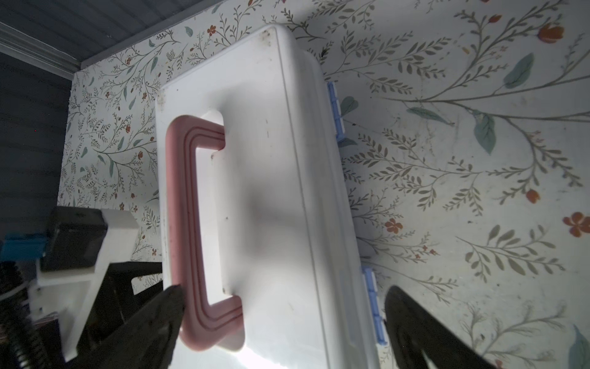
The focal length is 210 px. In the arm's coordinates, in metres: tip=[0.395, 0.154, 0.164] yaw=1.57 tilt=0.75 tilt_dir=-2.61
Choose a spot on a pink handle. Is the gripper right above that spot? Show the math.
Pink handle: pixel (210, 322)
Spot straight below the gripper: (300, 282)
Offset right in the picture ≈ -0.043 m
Offset up in the picture ≈ -0.018 m
Picture right, in the arm's axes = (cos(yaw), sin(yaw)) = (cos(1.57), sin(1.57)) = (0.001, 1.000)
Picture up, in the arm's axes = (-sin(yaw), cos(yaw)) = (-1.000, 0.001)
Move = offset right · picture right + offset up · picture up = -0.043 · (0.001, 1.000) + (-0.018) · (-1.000, 0.001) = (0.018, -0.043) m
Goal = tip + move = (0.395, 0.154) + (0.018, -0.043) = (0.413, 0.111) m
Distance to move = √(0.018² + (-0.043)²) = 0.047 m
Lined up (within 0.02 m)? 0.047 ≥ 0.02, so no
